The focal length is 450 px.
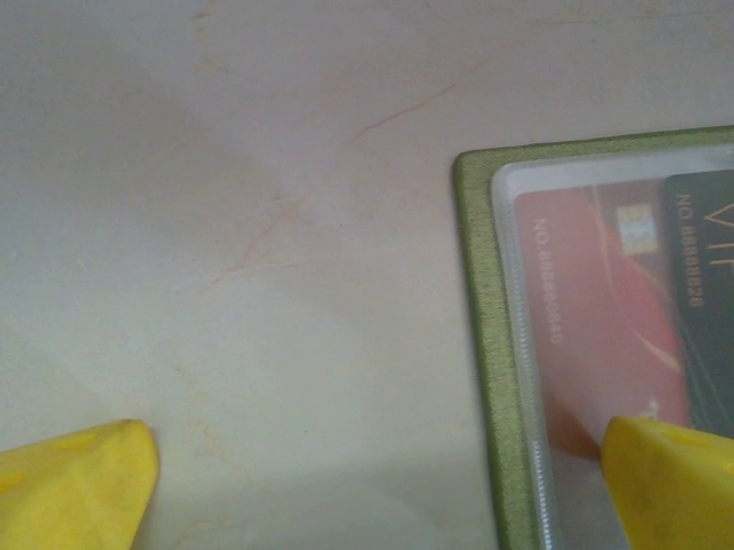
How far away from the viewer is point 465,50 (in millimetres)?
108

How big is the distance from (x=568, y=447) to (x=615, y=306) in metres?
0.033

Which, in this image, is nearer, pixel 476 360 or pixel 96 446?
pixel 96 446

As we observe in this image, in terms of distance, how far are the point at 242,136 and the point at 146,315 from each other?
0.045 meters

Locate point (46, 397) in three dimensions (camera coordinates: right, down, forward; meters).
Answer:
(-0.069, 0.026, 0.096)

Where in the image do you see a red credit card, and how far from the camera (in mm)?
(596,309), 102 mm

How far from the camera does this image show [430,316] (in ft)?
0.338

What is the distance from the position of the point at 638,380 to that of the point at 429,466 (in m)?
0.051

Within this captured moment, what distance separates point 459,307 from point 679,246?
0.054m

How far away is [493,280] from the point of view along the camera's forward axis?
102 millimetres

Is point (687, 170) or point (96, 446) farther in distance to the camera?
point (687, 170)

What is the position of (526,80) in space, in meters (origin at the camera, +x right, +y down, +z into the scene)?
(0.039, -0.047, 0.109)

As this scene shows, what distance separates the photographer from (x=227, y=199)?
0.101 m

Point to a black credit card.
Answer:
(705, 275)

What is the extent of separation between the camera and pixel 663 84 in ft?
0.366

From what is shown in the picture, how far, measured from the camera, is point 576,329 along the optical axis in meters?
0.101

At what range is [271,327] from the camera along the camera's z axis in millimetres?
100

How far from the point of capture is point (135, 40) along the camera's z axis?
0.102 meters
